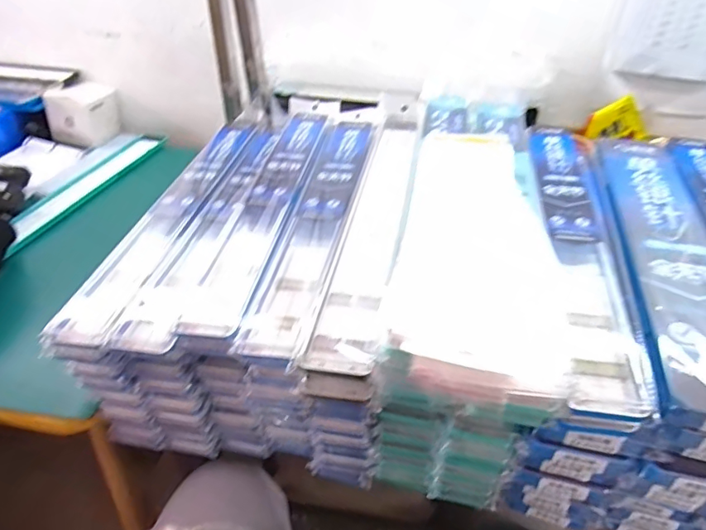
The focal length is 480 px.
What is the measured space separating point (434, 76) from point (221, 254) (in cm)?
60.7

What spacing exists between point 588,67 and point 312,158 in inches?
19.81

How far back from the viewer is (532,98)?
773 millimetres

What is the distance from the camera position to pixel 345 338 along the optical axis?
1.224 ft

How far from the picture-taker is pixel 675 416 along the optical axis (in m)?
0.330

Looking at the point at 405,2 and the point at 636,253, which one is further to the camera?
the point at 405,2

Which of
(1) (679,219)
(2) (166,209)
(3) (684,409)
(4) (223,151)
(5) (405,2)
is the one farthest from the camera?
(5) (405,2)

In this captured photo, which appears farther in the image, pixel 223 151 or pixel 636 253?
pixel 223 151

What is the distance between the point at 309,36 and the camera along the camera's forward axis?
2.741 feet

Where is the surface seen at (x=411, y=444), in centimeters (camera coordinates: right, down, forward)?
(5.6, 16.8, 44.5)

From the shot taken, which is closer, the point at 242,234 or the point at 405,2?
the point at 242,234

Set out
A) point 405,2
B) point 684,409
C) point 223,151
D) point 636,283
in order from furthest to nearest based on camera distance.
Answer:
point 405,2 → point 223,151 → point 636,283 → point 684,409

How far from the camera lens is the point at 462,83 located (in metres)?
0.898

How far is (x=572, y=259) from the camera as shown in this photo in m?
0.446

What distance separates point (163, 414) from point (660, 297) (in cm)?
48.8

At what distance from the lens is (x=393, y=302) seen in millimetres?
399

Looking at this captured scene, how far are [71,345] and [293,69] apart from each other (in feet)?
2.029

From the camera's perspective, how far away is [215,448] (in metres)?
0.540

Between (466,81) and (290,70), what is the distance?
0.327 meters

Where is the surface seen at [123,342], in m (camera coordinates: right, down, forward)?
(-0.198, 0.067, 0.426)

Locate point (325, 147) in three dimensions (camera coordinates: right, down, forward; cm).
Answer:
(-3.6, -15.9, 65.1)

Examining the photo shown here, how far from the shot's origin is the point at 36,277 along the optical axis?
2.502 feet

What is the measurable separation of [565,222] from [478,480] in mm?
259
